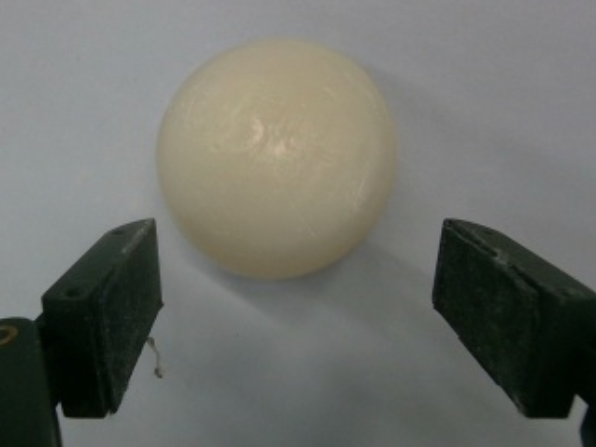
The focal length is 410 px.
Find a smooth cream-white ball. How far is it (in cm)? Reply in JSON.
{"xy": [278, 149], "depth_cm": 10.0}
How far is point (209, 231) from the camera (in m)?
0.10
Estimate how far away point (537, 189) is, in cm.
12.2
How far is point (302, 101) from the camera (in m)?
0.10
